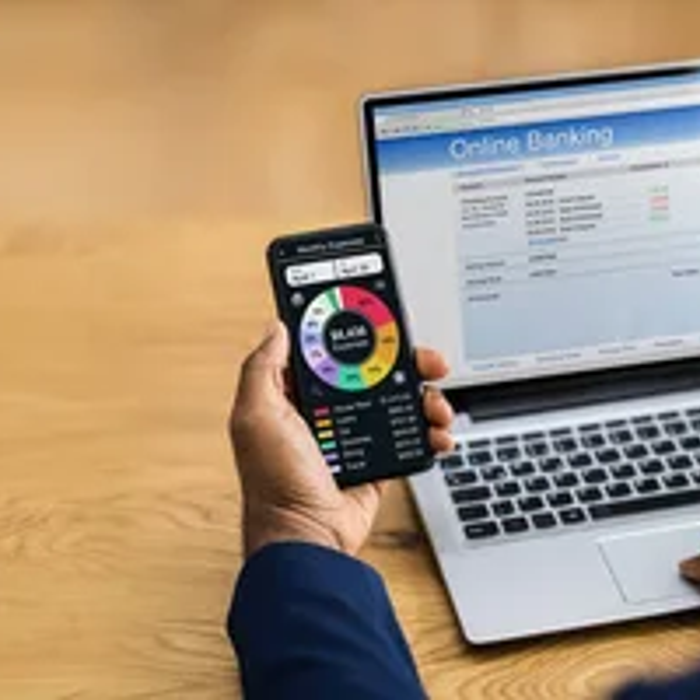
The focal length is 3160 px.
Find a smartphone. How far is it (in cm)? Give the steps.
Pixel: (351, 351)
Opposite edges: (320, 232), (383, 477)
Span in pixels = sqrt((383 - 320)^2 + (477 - 232)^2) = 253 px
Real span ≈ 15.2 cm
Distance from the camera = focal length * real span / span in pixels = 3160 * 15.2 / 253 = 189.8 cm
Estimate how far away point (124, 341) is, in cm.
212.8
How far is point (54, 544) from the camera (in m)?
1.944
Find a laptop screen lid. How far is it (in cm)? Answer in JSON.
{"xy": [617, 215], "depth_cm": 198.0}
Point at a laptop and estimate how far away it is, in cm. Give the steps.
Pixel: (635, 330)
Opposite edges: (586, 78), (677, 610)
Span in pixels = sqrt((677 - 586)^2 + (610 - 78)^2) = 540 px
Real span ≈ 33.8 cm
Distance from the camera = focal length * real span / span in pixels = 3160 * 33.8 / 540 = 197.8 cm
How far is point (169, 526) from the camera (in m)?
1.958
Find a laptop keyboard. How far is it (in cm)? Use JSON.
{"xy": [656, 463], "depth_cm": 196.1}
